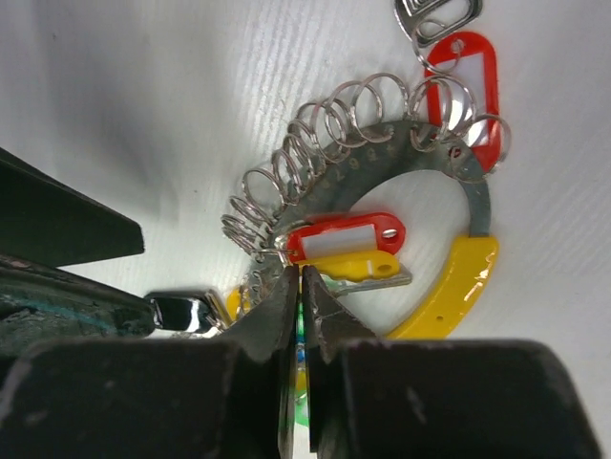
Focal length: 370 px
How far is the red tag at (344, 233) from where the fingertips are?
approx. 0.9 in
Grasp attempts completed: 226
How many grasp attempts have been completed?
A total of 226 grasp attempts have been completed.
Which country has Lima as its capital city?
Lima is the capital city of Peru.
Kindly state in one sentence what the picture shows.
The picture shows a robotic or hand-held gripper positioned over a ring-laden curved metal holder with colourful tags on a pale surface.
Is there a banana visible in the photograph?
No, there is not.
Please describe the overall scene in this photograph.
A curved metal piece with a yellow section, threaded with many thin metal rings, lies on a pale surface. Red and yellow tags and a key are gathered around it. Dark gripper fingers extend into the view from the bottom, and further dark objects appear at the left edge.
